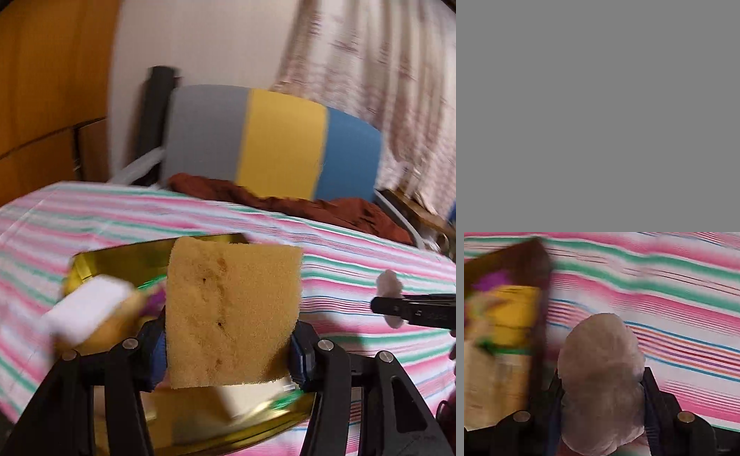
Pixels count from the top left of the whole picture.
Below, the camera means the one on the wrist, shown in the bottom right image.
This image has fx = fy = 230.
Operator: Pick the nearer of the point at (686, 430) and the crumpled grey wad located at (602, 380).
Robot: point at (686, 430)
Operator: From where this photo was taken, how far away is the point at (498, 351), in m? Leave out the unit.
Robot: 0.24
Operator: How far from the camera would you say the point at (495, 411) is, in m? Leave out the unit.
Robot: 0.22
